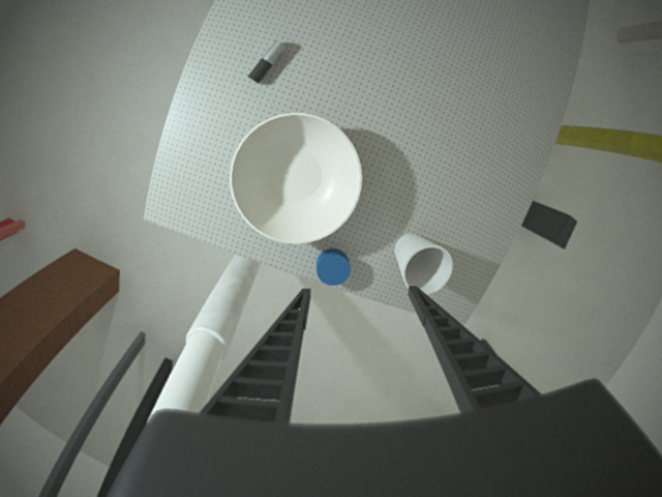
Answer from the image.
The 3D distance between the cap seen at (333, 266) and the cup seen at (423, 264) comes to 0.15 m.
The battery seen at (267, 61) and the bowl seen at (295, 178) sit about 0.18 m from each other.
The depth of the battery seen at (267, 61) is 0.35 m.
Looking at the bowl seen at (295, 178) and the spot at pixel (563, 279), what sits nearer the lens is the bowl seen at (295, 178).
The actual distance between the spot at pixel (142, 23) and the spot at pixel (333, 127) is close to 1.53 m.
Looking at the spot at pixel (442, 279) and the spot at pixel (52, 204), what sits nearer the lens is the spot at pixel (442, 279).
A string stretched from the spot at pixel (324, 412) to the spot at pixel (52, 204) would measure 2.37 m.
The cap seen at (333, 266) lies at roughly 0.46 m from the camera.
